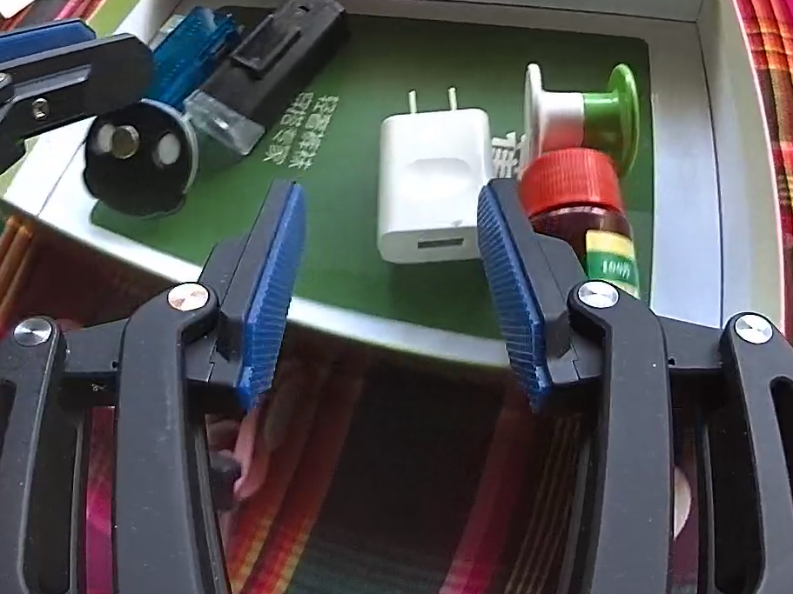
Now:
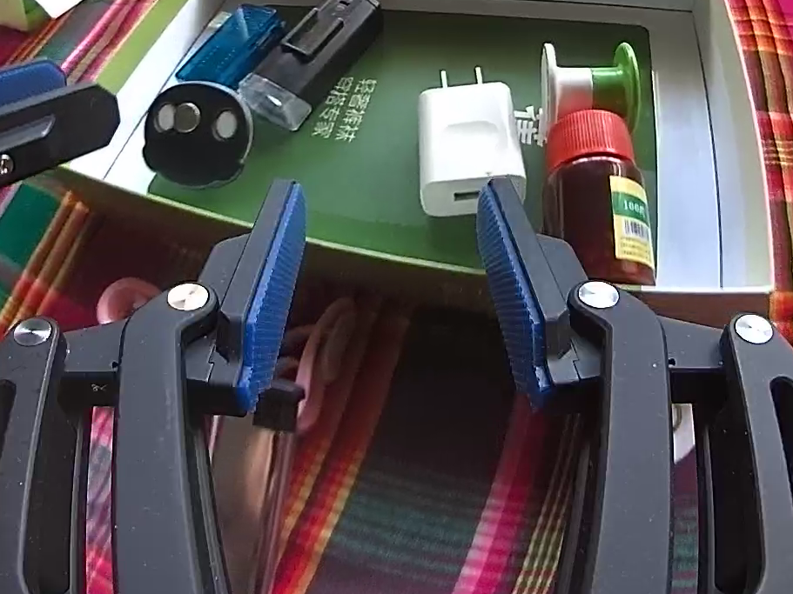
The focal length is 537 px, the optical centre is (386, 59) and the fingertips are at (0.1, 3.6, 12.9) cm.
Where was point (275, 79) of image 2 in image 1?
[222, 98]
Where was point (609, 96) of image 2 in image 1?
[602, 128]
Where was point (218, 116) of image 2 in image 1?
[160, 140]
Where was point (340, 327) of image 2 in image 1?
[286, 391]
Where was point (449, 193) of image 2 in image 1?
[412, 242]
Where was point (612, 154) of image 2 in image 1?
[596, 204]
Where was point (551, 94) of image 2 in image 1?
[534, 125]
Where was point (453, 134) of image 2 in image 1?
[419, 172]
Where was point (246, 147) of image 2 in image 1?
[190, 175]
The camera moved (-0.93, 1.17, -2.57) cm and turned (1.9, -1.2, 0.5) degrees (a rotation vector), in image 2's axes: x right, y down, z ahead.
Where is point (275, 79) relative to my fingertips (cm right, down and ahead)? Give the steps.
Same point in image 1: (222, 98)
Lens distortion: too large to triangulate
Depth by eye ≈ 20.1 cm
Right of the camera = (x - centre x) * depth / focal length = (275 - 386) * 20.1 / 537 = -4.2 cm
Down from the camera = (y - centre y) * depth / focal length = (79 - 59) * 20.1 / 537 = 0.7 cm
Offset = (right, down, depth) - fingertips = (-4.2, 0.7, 20.1) - (0.1, 3.6, 12.9) = (-4.3, -2.9, 7.2) cm
Would closing now pinch that exact spot? no
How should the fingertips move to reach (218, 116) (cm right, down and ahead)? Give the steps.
Same point in image 1: (160, 140)
Lens distortion: too large to triangulate
Depth by eye ≈ 19.3 cm
Right of the camera ≈ -6.2 cm
Down from the camera ≈ 2.2 cm
Offset = (right, down, depth) - fingertips = (-6.2, 2.2, 19.3) - (0.1, 3.6, 12.9) = (-6.3, -1.4, 6.4) cm
Would closing now pinch that exact spot? no
